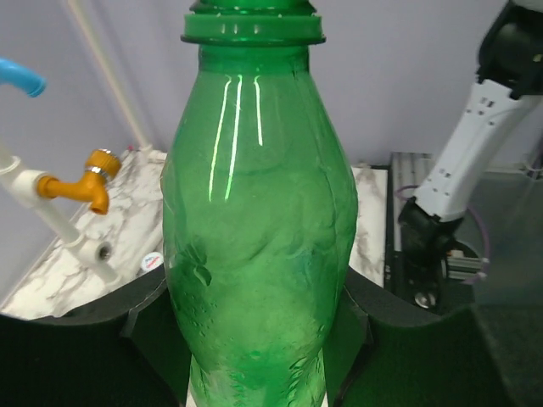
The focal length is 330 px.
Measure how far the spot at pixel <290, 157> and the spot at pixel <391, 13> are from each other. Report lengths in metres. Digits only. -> 0.669
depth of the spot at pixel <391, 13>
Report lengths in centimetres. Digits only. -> 60.4
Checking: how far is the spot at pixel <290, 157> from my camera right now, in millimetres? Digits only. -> 72
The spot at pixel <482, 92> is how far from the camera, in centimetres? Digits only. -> 38.6
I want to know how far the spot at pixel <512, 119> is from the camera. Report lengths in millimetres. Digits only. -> 382
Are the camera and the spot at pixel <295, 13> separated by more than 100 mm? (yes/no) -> no
